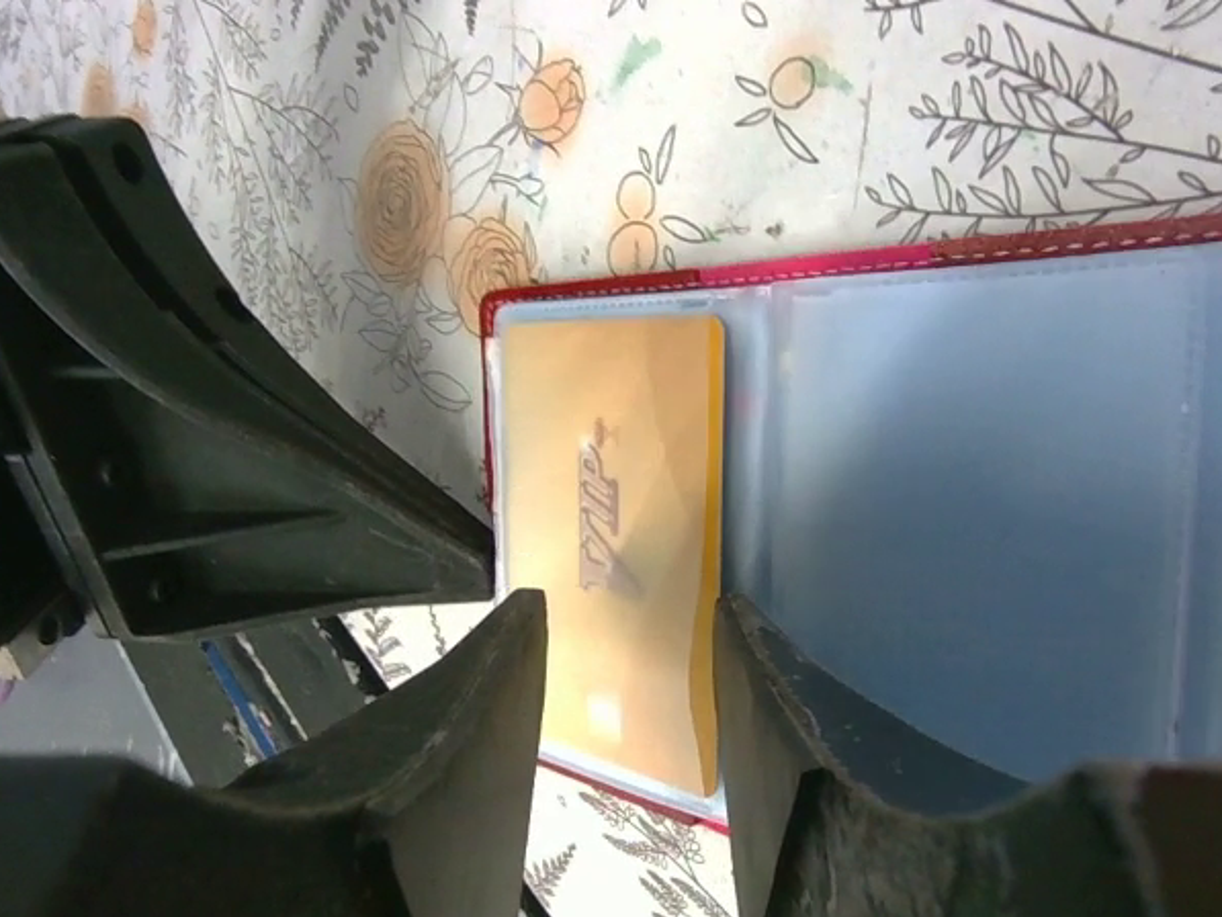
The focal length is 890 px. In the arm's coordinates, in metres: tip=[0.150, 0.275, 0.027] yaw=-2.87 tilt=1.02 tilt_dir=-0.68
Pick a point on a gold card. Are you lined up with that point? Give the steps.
Gold card: pixel (608, 383)
Spot straight below the gripper: (675, 598)
Error right in the picture ≈ -0.015 m
Error up in the picture ≈ 0.038 m
Picture right, in the arm's axes = (cos(yaw), sin(yaw)) = (cos(-2.87), sin(-2.87)) = (-0.963, -0.268)
Picture up, in the arm's axes = (-sin(yaw), cos(yaw)) = (0.268, -0.963)
Move = error right × picture right + error up × picture up = -0.015 × (-0.963, -0.268) + 0.038 × (0.268, -0.963) = (0.025, -0.033) m
Goal = tip + move = (0.150, 0.275) + (0.025, -0.033) = (0.175, 0.242) m
Distance to move = √(0.025² + (-0.033)²) = 0.041 m
Lined up (within 0.02 m)? 0.041 ≥ 0.02, so no
